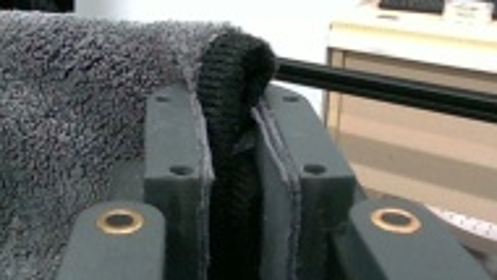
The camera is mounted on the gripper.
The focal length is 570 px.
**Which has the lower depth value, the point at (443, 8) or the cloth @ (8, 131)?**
cloth @ (8, 131)

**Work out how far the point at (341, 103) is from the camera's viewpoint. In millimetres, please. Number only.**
1426

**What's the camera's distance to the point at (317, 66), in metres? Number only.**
1.070

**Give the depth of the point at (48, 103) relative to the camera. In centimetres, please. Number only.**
12.3

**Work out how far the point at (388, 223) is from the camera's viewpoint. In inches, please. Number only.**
3.0

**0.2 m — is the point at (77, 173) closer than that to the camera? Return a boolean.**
true

